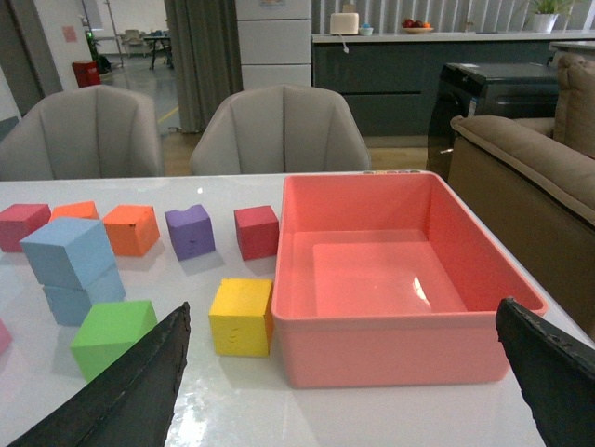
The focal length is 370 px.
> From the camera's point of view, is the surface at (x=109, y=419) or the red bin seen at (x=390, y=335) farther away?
The red bin seen at (x=390, y=335) is deeper.
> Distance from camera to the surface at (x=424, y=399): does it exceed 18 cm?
yes
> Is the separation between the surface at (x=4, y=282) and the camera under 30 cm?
no
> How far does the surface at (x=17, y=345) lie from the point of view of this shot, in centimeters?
43.7 cm, roughly.
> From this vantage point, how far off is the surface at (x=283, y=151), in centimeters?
109.7 cm.
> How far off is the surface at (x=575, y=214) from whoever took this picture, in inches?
Its depth is about 39.7 in.
